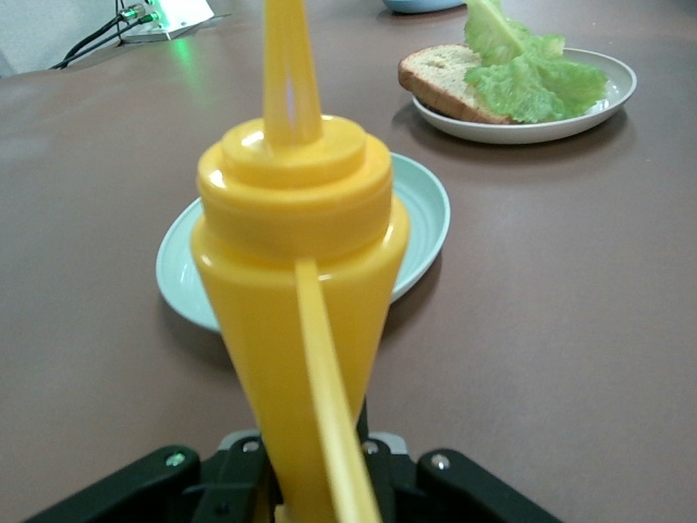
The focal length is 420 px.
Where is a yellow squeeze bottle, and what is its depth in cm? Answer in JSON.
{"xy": [301, 233], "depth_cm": 8.8}
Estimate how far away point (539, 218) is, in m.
0.29
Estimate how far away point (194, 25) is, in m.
0.99
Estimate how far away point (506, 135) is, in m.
0.34
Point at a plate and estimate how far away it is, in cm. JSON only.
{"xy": [422, 193], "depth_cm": 30.2}
